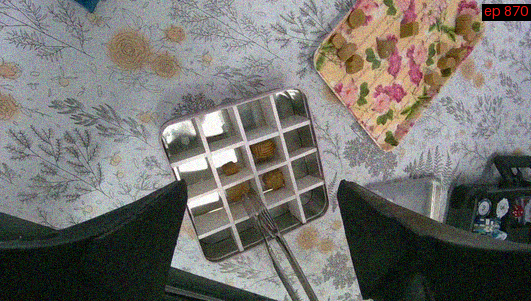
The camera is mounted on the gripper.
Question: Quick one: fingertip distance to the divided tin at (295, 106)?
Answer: It's 9.0 inches.

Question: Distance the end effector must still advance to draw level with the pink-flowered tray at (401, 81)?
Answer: It's 11.5 inches.

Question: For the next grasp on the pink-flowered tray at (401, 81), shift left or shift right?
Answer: Looks like right.

